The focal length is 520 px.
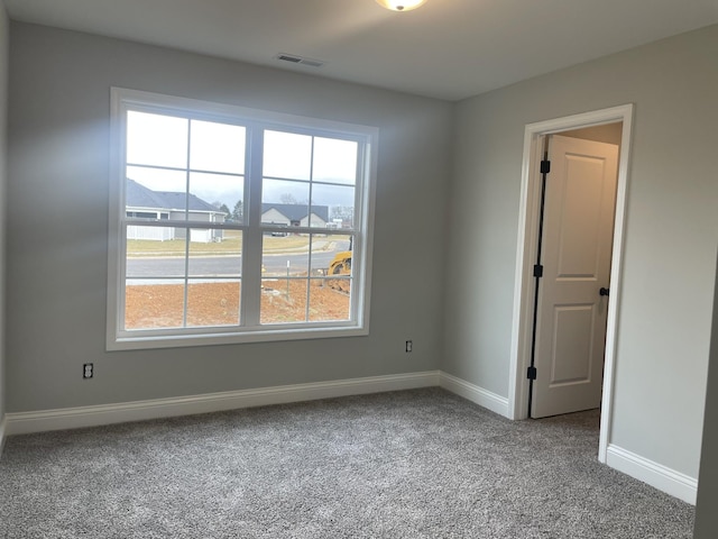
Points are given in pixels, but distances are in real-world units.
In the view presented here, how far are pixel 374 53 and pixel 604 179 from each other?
2040mm

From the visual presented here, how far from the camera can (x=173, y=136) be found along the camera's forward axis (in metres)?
3.60

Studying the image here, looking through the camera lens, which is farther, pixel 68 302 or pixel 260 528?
pixel 68 302

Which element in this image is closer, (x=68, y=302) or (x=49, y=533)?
(x=49, y=533)

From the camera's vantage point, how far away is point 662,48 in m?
2.91

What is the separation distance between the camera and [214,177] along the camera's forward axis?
375cm

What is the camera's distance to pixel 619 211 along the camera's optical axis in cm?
312

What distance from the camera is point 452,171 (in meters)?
4.57

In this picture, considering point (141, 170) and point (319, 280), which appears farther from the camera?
point (319, 280)

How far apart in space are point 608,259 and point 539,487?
2.06 m

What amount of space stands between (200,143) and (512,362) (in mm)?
2818

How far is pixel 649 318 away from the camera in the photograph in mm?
2982

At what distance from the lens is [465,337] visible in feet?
14.6

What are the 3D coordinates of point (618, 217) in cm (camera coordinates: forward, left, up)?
(313, -157, 32)

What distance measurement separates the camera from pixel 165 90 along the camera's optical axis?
3.47m

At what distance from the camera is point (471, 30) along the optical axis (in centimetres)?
293

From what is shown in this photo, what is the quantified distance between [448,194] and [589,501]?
8.86 ft

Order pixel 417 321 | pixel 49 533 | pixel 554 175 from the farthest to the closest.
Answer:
pixel 417 321 > pixel 554 175 > pixel 49 533

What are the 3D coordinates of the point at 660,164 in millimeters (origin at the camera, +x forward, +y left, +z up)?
(2920, -1697, 591)

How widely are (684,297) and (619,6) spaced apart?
1.54 m

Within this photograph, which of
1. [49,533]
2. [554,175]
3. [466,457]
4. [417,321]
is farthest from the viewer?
[417,321]

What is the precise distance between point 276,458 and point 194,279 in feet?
4.70

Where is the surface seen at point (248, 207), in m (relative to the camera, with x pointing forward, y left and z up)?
(3.86, 0.82, 0.46)
